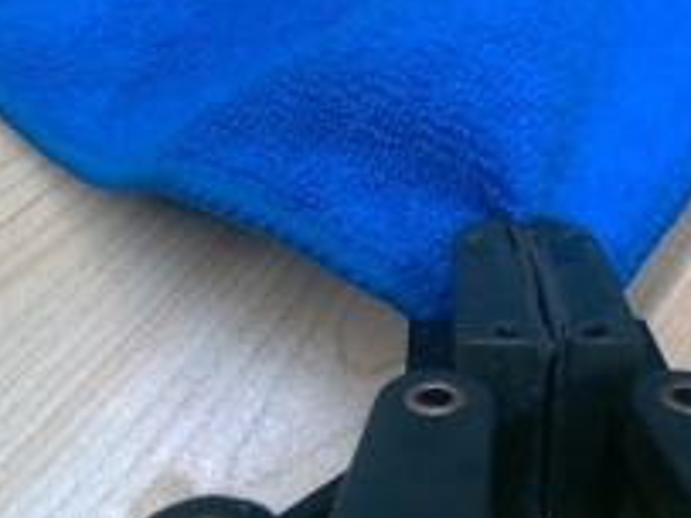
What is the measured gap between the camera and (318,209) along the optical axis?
11.4 centimetres

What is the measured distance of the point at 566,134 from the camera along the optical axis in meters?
0.126

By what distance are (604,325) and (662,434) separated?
17 millimetres

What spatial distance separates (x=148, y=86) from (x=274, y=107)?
0.174ft

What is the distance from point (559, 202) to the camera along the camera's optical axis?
12.2 cm

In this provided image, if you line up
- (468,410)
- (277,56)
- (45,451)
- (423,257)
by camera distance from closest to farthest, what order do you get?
(468,410), (423,257), (45,451), (277,56)

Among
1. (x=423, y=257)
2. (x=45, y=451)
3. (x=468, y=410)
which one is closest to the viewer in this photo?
(x=468, y=410)

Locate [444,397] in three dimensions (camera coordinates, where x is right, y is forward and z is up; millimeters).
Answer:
(10, 74, -14)

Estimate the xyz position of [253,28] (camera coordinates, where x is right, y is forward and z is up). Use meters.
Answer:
(-0.020, 0.165, 0.051)

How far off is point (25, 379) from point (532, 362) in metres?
0.097

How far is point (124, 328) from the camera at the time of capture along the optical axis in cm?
14.0

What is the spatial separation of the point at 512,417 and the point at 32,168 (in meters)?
0.115

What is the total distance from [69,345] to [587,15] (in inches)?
4.67

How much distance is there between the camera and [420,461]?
0.209 feet

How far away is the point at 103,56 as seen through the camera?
163 mm

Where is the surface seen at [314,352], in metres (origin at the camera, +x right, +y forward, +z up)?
(-0.005, 0.138, -0.017)

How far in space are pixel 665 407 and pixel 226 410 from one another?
0.085 m

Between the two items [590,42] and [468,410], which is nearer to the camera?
[468,410]

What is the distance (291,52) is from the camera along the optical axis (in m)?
0.162

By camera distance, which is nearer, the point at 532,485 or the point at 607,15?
the point at 532,485

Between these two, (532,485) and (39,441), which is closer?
(532,485)

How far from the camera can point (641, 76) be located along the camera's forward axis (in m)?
0.146

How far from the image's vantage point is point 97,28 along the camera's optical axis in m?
0.166
